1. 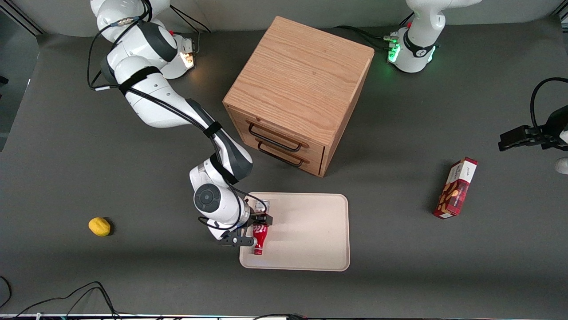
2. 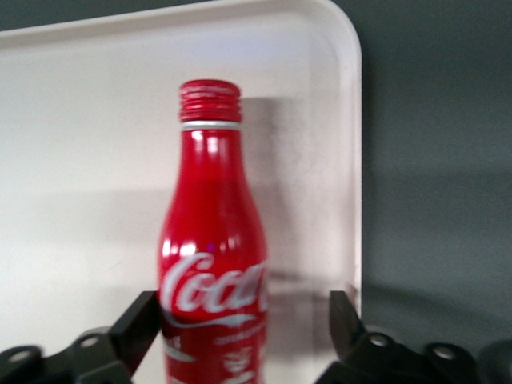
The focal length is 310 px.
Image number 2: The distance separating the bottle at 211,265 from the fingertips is 1.3 inches.
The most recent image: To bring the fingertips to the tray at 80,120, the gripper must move 4.3 inches left, 3.7 inches up and 2.4 inches forward.
